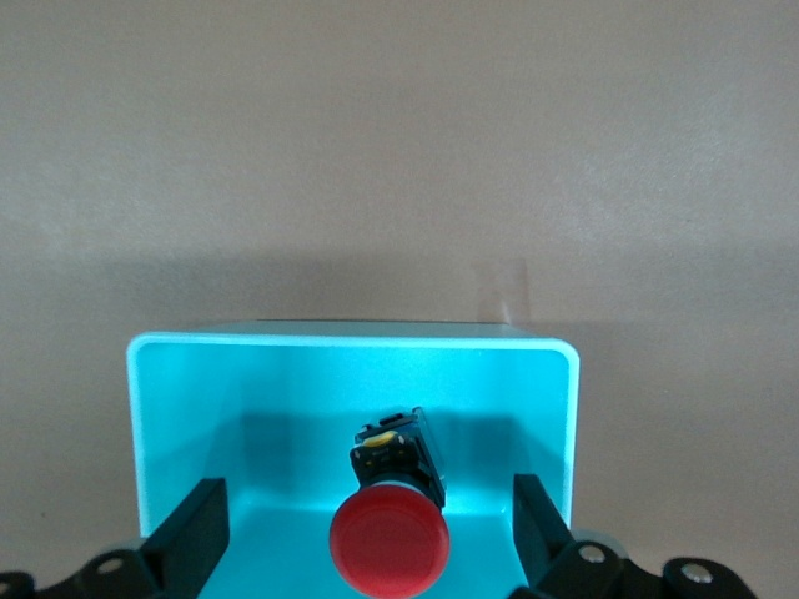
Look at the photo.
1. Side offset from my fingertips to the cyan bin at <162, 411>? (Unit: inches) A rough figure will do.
Roughly 3 in to the left for the cyan bin at <162, 411>.
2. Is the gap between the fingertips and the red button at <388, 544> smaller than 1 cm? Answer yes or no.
No
